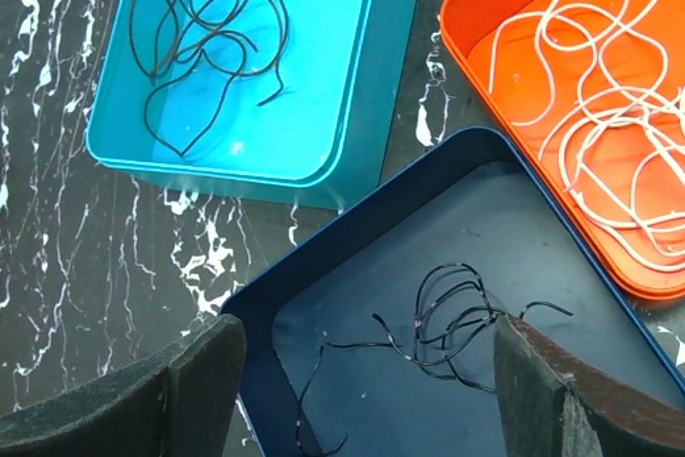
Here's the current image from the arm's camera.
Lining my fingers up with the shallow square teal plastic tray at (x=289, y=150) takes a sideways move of 2.3 inches left.
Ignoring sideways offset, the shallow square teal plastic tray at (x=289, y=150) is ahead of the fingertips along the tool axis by 8.3 inches.
